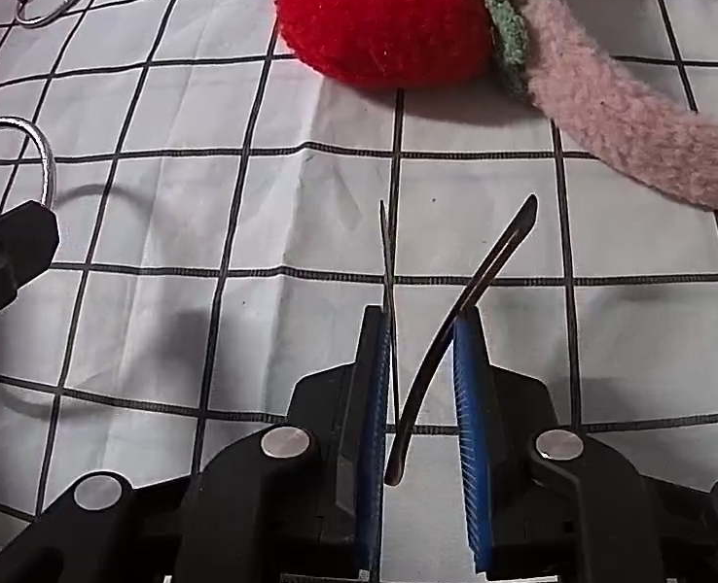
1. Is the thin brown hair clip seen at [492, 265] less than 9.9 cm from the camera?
no
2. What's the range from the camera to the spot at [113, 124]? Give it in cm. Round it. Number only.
19
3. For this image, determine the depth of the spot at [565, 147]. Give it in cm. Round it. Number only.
16
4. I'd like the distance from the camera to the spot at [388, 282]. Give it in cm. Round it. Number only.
15
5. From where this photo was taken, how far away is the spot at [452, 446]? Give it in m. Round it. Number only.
0.14
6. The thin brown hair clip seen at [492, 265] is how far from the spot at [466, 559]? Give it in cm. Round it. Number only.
7
